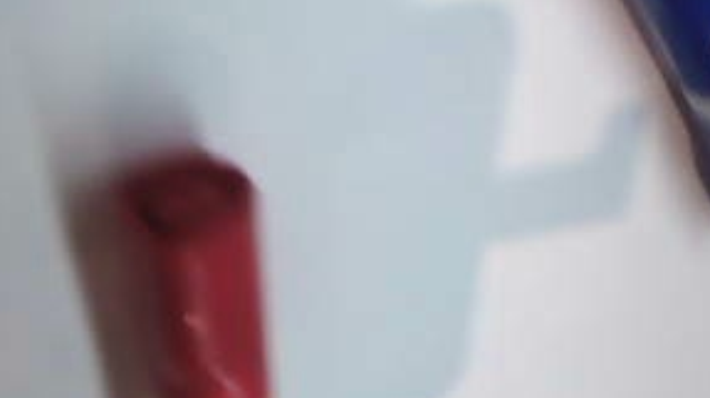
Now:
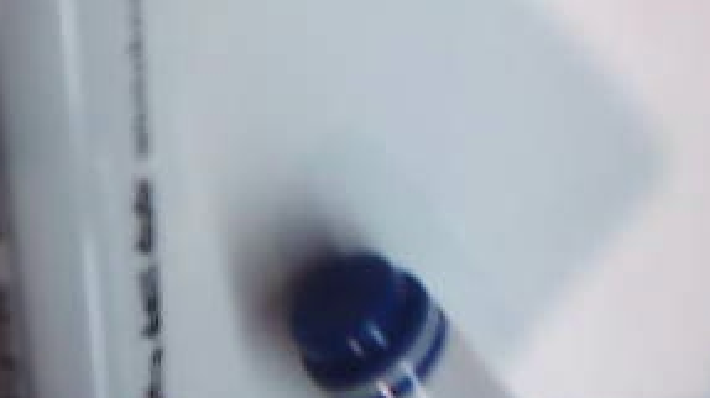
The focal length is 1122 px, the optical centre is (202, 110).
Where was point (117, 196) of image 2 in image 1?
moved
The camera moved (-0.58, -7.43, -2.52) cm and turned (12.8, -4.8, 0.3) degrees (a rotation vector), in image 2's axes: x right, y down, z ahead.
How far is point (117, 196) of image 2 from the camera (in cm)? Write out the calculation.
Match in image 1: it moved, so can't triangulate
Estimated depth ≈ 8.0 cm
